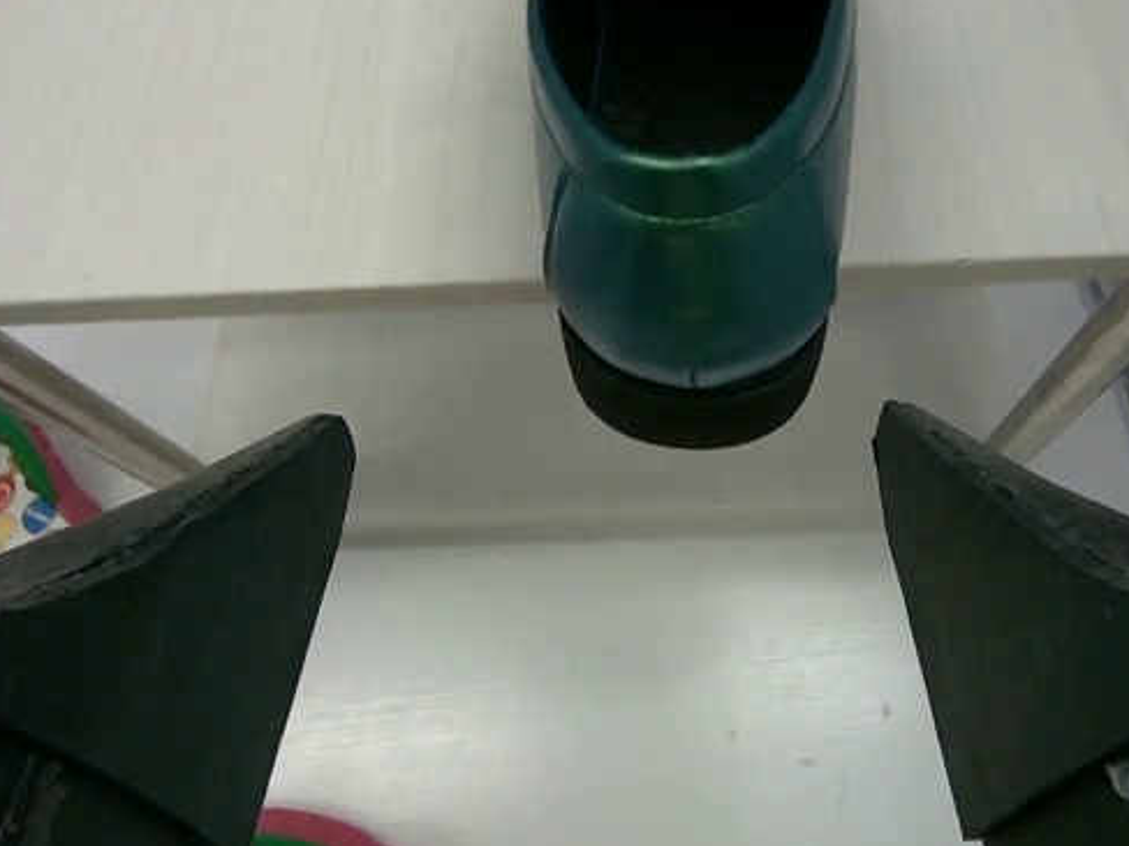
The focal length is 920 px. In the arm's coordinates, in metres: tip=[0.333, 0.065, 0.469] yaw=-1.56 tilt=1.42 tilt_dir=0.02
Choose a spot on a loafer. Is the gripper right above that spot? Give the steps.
Loafer: pixel (685, 98)
Spot straight below the gripper: (687, 740)
Offset right in the picture ≈ 0.013 m
Offset up in the picture ≈ 0.134 m
Picture right, in the arm's axes = (cos(yaw), sin(yaw)) = (cos(-1.56), sin(-1.56)) = (0.011, -1.000)
Picture up, in the arm's axes = (-sin(yaw), cos(yaw)) = (1.000, 0.011)
Move = offset right * picture right + offset up * picture up = 0.013 * (0.011, -1.000) + 0.134 * (1.000, 0.011) = (0.134, -0.012) m
Target = tip + move = (0.333, 0.065) + (0.134, -0.012) = (0.467, 0.053) m
Distance to move = sqrt(0.134^2 + (-0.012)^2) = 0.135 m
Lined up (within 0.02 m)? 0.135 >= 0.02, so no
